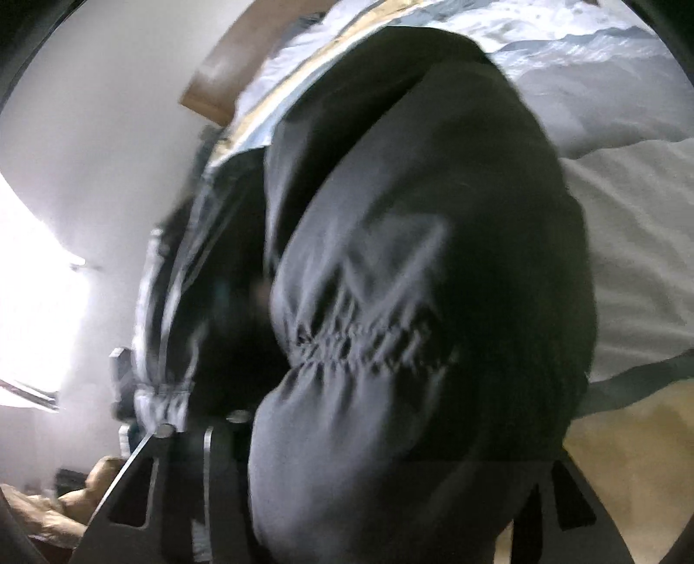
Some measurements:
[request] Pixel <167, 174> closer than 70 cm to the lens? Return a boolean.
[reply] False
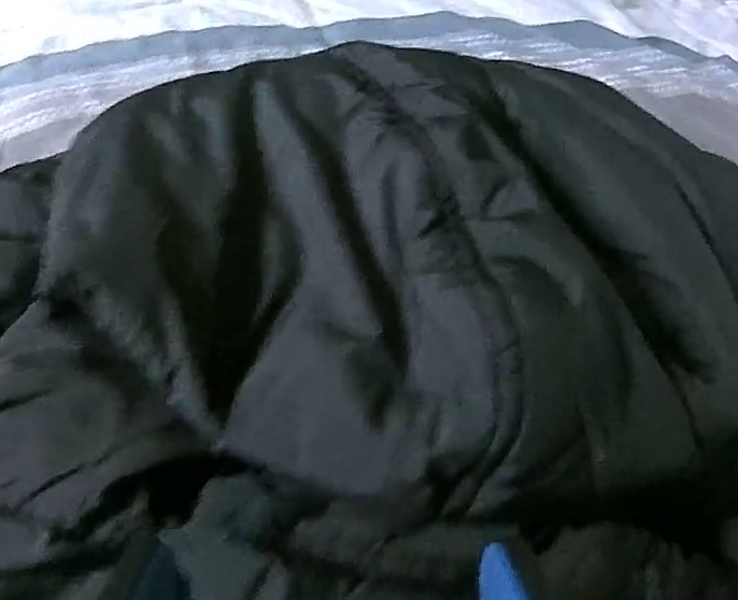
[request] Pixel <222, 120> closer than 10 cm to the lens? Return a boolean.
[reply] False
